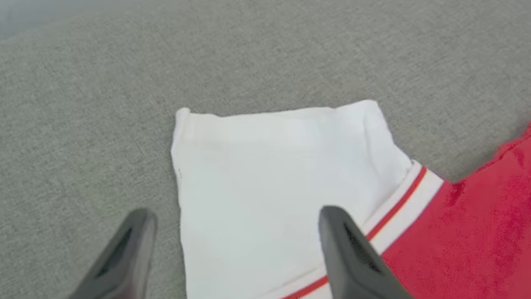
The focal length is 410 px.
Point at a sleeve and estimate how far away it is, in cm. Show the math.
Pixel: (280, 186)
Endpoints: (180, 219), (388, 198)
Apparent size = √((388 - 180)² + (219 - 198)²) = 209 px
Actual size ≈ 11.0 cm
Distance from the camera = focal length × actual size / apparent size = 410 × 11.0 / 209 = 21.6 cm
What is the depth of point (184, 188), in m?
0.210
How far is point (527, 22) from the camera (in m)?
0.306
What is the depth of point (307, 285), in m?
0.190
